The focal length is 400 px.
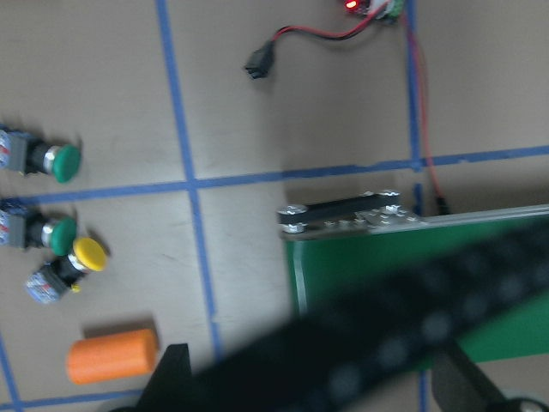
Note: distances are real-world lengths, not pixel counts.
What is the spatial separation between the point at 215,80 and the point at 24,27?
0.587ft

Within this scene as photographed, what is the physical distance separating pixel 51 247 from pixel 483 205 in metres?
0.427

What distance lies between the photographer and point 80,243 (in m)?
0.380

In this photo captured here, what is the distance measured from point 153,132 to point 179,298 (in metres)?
0.173

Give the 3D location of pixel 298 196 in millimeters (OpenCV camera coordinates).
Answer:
(22, -11, 399)

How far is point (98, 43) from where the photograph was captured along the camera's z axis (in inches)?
14.37

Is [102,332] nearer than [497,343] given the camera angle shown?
No

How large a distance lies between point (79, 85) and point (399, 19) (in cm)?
30.3

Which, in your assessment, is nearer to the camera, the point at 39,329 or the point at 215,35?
the point at 215,35

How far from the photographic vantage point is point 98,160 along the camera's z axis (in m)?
0.385

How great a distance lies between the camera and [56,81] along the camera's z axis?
37.0 cm

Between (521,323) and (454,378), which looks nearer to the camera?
(454,378)

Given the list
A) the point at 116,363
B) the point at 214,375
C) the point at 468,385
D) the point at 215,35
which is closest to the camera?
the point at 468,385

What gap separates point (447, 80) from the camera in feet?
1.233

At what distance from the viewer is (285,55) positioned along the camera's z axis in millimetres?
369

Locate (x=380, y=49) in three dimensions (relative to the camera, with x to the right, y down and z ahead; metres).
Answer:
(0.097, -0.148, 0.371)

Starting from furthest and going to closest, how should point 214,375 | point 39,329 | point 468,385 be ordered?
1. point 39,329
2. point 214,375
3. point 468,385

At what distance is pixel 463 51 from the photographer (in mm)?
371

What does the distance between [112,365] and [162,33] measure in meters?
0.324

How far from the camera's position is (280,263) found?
1.361ft

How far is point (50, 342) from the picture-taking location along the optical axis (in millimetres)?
427

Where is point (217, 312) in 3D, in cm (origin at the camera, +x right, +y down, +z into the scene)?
(-6.3, 11.2, 42.5)

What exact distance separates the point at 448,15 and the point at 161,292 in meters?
0.388
